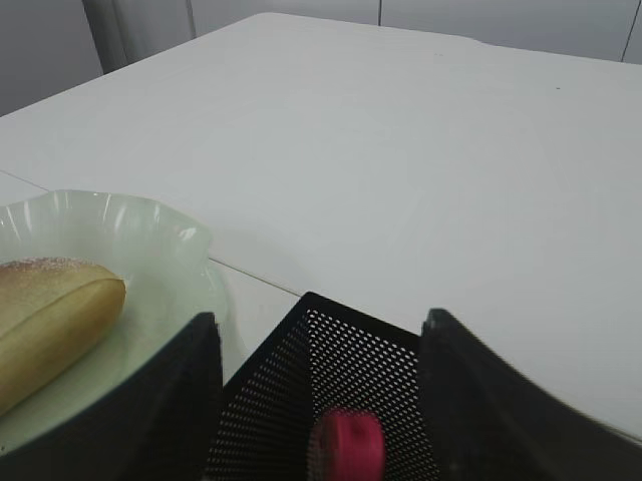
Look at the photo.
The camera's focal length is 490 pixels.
Operator: Is the plate near (150, 234) sitting left or right of the fingertips?
Robot: Left
Operator: Exercise: find the lateral displacement from the fingertips to the bread near (50, 320).
Robot: Left: 13.8 centimeters
Operator: Please estimate how far the plate near (150, 234) lies ahead of the gripper tips along its pointing axis.
Robot: Roughly 20.3 centimeters
Operator: What forward advance puts the fingertips level with the bread near (50, 320)?
Robot: Roughly 11.9 centimeters
